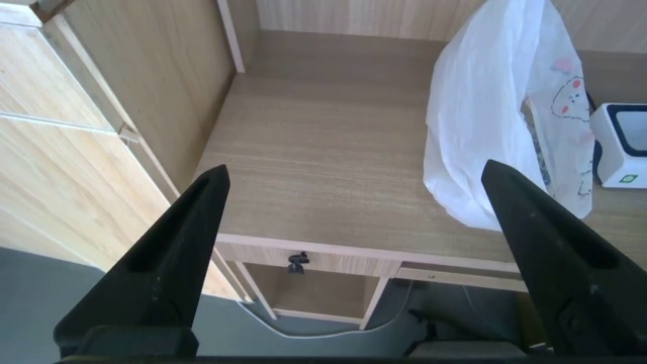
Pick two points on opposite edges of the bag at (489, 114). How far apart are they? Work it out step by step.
True size ≈ 22.6 cm
Edge pixels: (426, 113), (589, 117)
Size in the image = sqrt((589 - 426)^2 + (117 - 113)^2) = 163 px
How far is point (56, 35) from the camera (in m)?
0.283
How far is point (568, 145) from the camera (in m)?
0.452
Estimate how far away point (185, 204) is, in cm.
10.5
